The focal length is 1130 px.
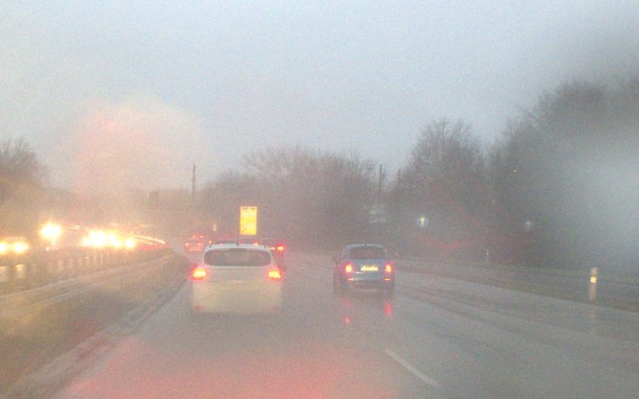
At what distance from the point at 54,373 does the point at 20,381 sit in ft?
3.93

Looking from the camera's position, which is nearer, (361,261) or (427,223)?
(361,261)

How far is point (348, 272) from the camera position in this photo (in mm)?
32934

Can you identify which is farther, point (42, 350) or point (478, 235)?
point (478, 235)

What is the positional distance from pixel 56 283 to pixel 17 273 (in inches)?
163

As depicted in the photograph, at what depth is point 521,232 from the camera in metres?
64.7

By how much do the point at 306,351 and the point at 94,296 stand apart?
823 centimetres

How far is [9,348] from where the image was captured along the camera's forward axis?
1519cm

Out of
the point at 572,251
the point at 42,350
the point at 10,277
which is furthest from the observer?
the point at 572,251

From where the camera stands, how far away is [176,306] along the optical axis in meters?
19.3

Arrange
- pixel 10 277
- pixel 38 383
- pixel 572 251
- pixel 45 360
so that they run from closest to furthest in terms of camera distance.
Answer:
1. pixel 38 383
2. pixel 45 360
3. pixel 10 277
4. pixel 572 251

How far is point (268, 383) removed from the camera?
1927 cm

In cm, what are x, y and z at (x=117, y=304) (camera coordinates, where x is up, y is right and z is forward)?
(-228, -463, 2575)

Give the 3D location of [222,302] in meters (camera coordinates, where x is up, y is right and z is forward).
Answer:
(-1.69, -1.67, 19.33)

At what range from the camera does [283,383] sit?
19.2 meters

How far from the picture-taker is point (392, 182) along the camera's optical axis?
63.5 meters

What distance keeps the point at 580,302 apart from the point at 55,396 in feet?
77.4

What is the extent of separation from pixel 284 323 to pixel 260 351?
0.61m

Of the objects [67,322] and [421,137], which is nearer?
[67,322]

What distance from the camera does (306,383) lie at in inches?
760

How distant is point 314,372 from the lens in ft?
63.3

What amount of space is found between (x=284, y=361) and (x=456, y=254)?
44.6m

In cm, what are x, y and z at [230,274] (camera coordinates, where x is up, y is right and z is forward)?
(-124, -152, 1938)
